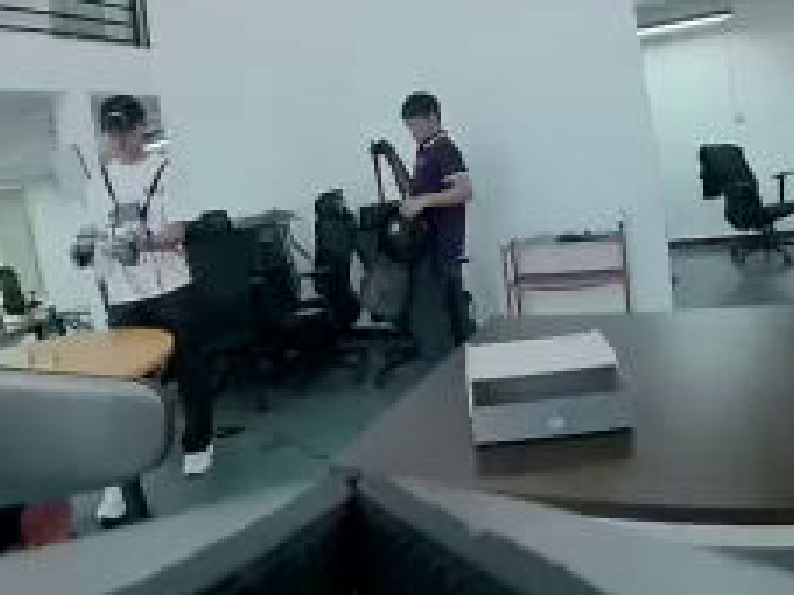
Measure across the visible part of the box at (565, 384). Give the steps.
Physical span ≈ 26.2 cm
Opposite edges: (471, 396), (624, 377)
Span in the image = √((624 − 471)² + (396 − 377)²) = 154 px
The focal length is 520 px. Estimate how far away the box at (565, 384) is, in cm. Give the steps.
Depth = focal length × physical span ÷ span in the image = 520 × 26.2 ÷ 154 = 88.5 cm
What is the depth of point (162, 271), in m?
2.127
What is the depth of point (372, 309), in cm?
326.0
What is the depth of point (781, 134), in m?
4.320
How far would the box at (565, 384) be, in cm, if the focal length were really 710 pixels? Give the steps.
Depth = focal length × physical span ÷ span in the image = 710 × 26.2 ÷ 154 = 120.8 cm
